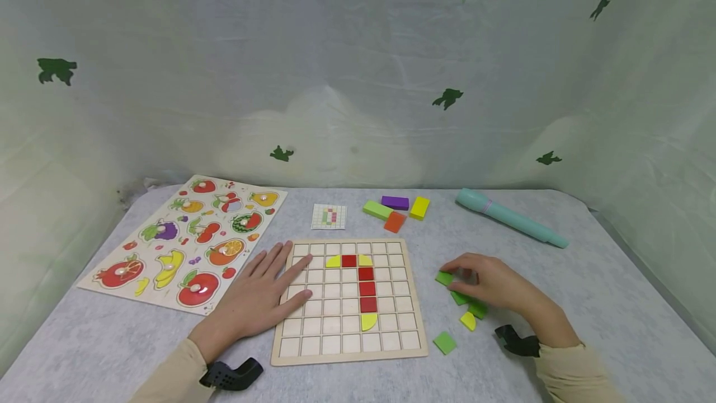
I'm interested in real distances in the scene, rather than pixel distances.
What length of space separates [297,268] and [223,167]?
12.48 inches

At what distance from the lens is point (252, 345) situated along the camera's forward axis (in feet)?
1.255

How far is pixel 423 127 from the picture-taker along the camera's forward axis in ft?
1.723

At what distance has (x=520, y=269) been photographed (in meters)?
0.506

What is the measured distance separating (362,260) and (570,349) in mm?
312

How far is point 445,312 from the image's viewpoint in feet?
1.431

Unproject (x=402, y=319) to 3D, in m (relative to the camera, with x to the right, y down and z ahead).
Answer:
(0.053, 0.205, 0.420)

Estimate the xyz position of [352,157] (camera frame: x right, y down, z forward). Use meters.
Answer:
(-0.036, -0.107, 0.590)

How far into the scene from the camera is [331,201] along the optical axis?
0.591m

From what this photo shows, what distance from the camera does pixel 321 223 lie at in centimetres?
54.8

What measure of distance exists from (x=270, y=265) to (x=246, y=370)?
0.168 meters

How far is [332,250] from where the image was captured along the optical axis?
500 millimetres

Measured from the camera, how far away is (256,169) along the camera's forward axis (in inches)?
23.45

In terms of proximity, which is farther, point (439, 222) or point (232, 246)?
point (439, 222)

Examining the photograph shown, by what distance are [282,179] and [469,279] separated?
457mm

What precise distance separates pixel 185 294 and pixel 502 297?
47.7 cm

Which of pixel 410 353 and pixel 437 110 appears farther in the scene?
pixel 437 110

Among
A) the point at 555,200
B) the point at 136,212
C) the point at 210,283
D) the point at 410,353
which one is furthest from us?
the point at 555,200

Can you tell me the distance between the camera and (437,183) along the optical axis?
669mm

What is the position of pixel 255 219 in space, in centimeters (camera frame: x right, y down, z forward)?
(-22.5, 4.1, 53.5)

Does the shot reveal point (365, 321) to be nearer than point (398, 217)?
Yes

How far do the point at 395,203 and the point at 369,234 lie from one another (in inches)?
4.21

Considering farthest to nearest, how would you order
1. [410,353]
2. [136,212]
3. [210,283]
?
1. [136,212]
2. [210,283]
3. [410,353]
